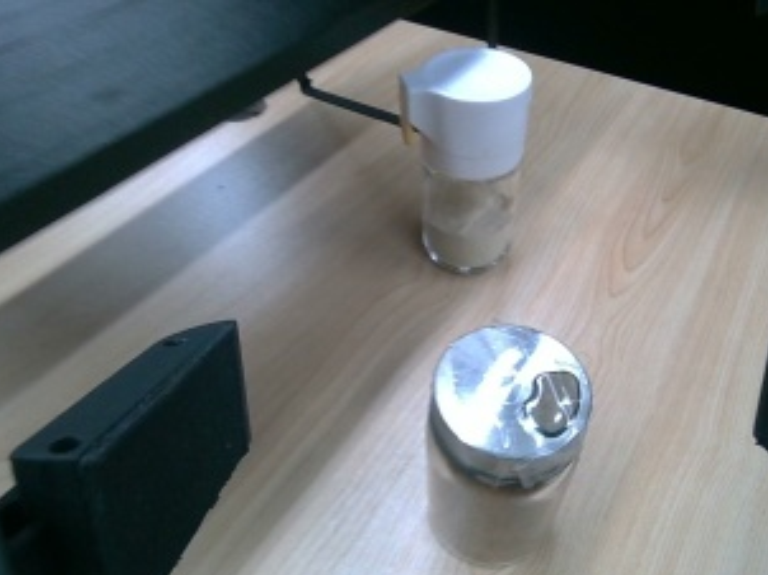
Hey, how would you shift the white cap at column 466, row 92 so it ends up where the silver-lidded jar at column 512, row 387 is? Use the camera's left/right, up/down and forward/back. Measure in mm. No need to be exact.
right: 15 mm, down: 179 mm, back: 121 mm
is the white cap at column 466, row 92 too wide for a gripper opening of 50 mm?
yes
